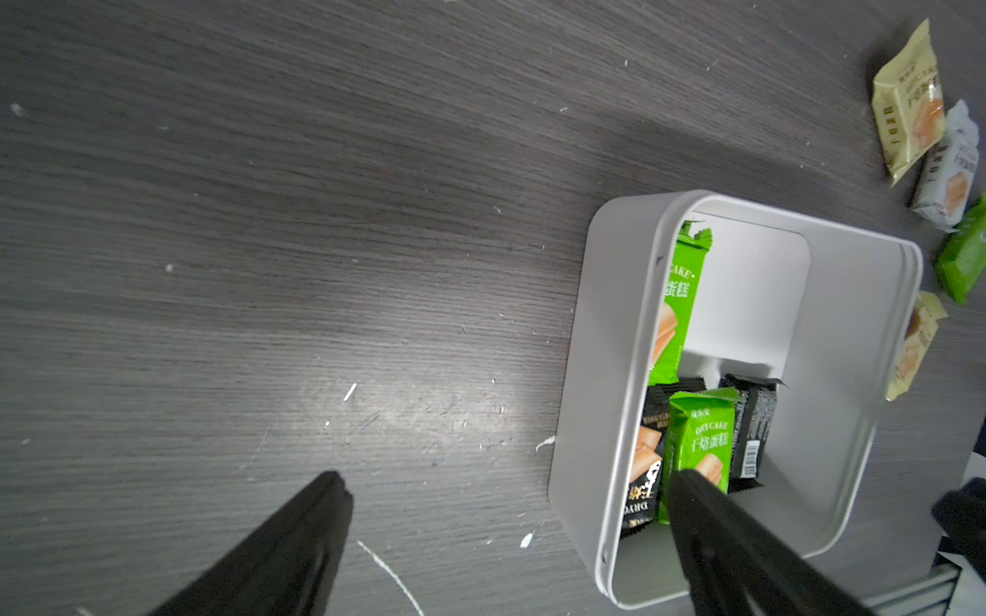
> Suppose a sheet of paper hides the photo's right half. Would most of the green DRYCAKE packet at [703, 414] be hidden?
yes
> From the camera's view, which way should the gripper move to reach the green DRYCAKE packet at [703, 414]: right or left?
right
